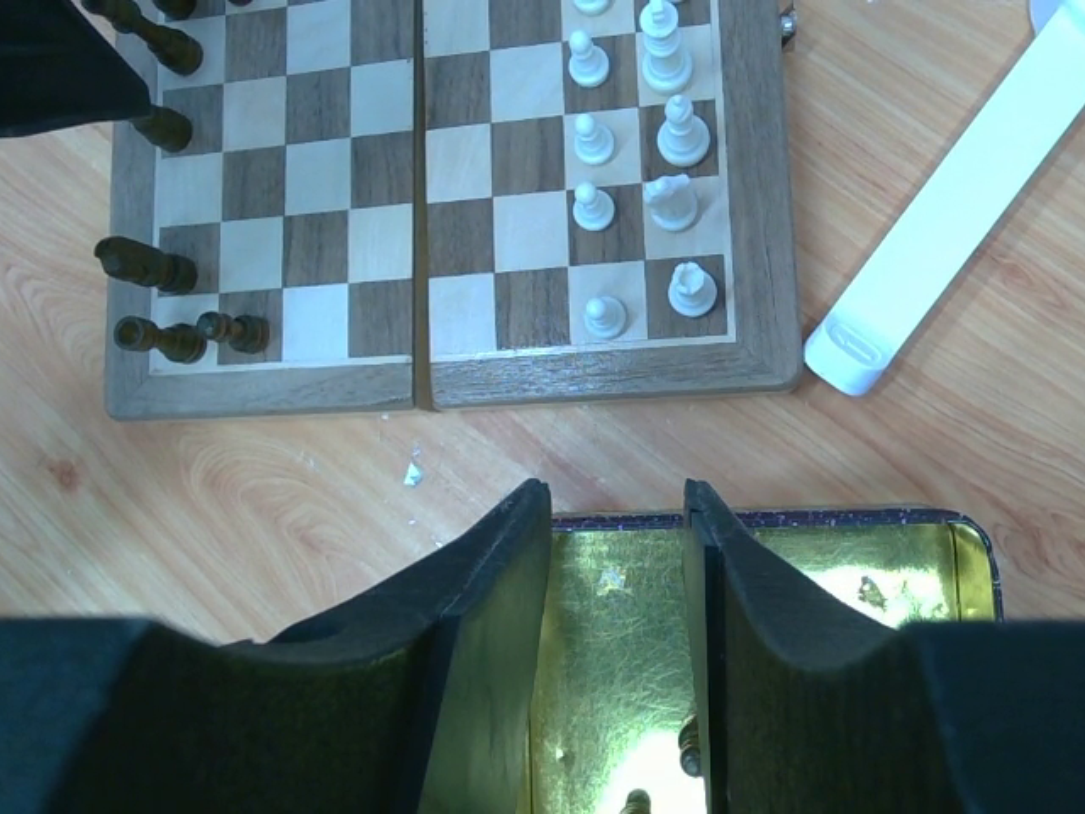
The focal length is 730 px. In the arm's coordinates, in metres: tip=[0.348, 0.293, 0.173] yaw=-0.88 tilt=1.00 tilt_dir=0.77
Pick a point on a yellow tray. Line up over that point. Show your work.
Yellow tray: at (931, 570)
Spot straight below the gripper: (680, 497)
Gap right in the picture ≈ 0.095 m
Gap up in the picture ≈ -0.028 m
Picture right, in the arm's axes = (cos(yaw), sin(yaw)) = (cos(-0.88), sin(-0.88)) = (0.637, -0.771)
Picture up, in the arm's axes = (-sin(yaw), cos(yaw)) = (0.771, 0.637)
Move = gap right * picture right + gap up * picture up = 0.095 * (0.637, -0.771) + (-0.028) * (0.771, 0.637) = (0.039, -0.091) m
New position = tip + move = (0.348, 0.293) + (0.039, -0.091) = (0.387, 0.202) m
Distance to move = sqrt(0.039^2 + (-0.091)^2) = 0.099 m
Lined up to begin with (within 0.02 m)? 0.099 >= 0.02, so no
